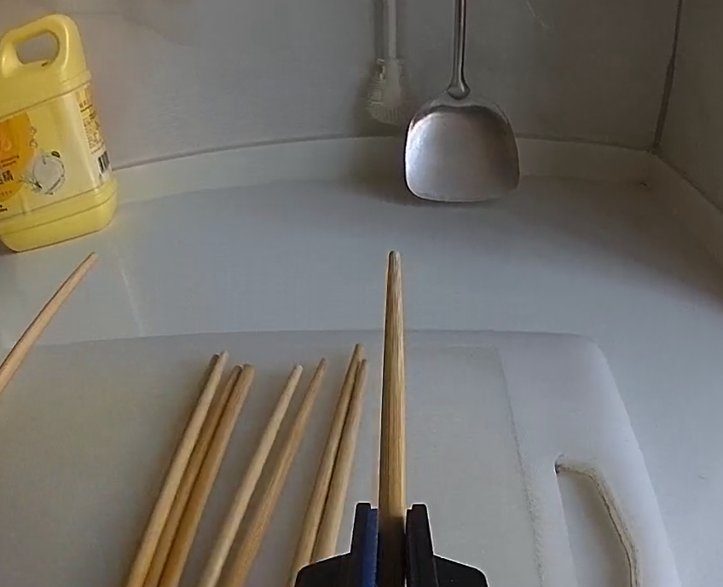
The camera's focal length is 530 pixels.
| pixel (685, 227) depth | 424 millimetres |
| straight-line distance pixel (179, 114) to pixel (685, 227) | 491 millimetres |
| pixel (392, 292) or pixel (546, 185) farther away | pixel (546, 185) |
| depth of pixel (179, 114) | 480 millimetres |
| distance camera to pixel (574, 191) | 471 millimetres |
